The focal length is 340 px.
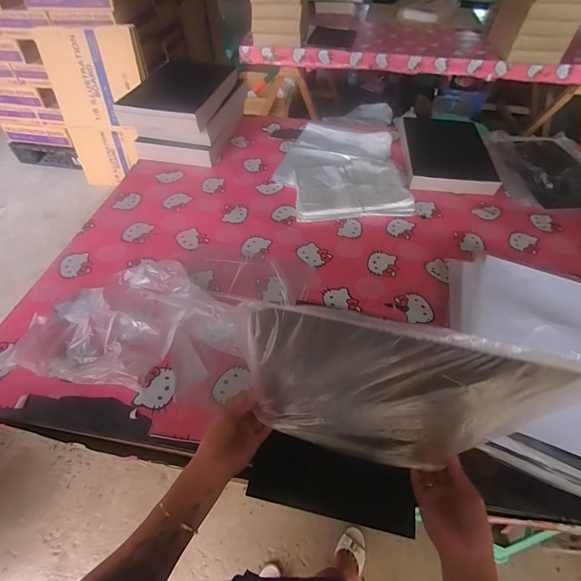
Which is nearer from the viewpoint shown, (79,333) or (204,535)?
(79,333)

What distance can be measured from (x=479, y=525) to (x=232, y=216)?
84.7 centimetres

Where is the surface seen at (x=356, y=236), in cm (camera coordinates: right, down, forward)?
(18.1, -14.8, 91.8)

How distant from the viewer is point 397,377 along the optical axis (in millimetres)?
307

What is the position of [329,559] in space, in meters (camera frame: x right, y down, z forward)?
(0.140, 0.952, 1.194)

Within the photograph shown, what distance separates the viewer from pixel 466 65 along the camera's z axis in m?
2.02

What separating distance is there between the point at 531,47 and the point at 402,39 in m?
0.74

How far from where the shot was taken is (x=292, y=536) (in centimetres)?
124.5

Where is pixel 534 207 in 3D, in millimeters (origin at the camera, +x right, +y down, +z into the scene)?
(731, -250, 1008)

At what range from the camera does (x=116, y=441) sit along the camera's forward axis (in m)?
0.59

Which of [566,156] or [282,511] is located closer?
[566,156]

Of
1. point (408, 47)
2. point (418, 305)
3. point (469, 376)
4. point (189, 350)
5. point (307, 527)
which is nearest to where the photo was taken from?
point (469, 376)

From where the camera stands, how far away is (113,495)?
1341 mm

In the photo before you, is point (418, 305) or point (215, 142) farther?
point (215, 142)

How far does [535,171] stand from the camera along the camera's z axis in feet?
3.53

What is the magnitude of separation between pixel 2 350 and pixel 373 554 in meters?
1.32

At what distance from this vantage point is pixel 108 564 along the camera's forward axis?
0.37 m

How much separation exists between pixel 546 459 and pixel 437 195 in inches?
30.76

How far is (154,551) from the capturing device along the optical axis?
15.01 inches

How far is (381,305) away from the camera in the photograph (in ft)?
2.53

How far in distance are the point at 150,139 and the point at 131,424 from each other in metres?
0.96

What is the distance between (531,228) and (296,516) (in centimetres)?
127.6

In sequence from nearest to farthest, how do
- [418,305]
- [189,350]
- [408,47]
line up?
[189,350] < [418,305] < [408,47]
